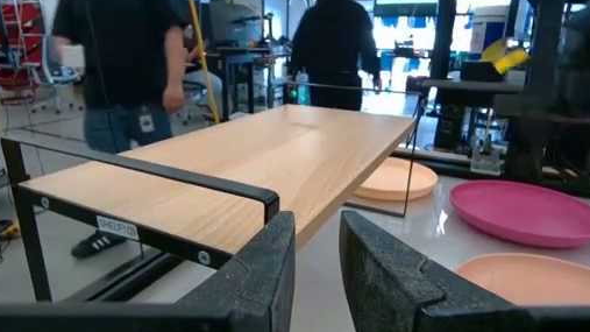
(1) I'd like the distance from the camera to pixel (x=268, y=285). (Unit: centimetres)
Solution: About 6.4 centimetres.
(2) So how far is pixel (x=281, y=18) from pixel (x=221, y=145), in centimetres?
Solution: About 507.8 centimetres.
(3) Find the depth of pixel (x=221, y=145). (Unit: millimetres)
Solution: About 343 millimetres.
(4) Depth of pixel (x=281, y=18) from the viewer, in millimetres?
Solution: About 5029 millimetres.
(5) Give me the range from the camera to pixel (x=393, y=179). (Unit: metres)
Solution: About 0.653 metres.
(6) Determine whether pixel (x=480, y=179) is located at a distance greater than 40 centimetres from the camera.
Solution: Yes.
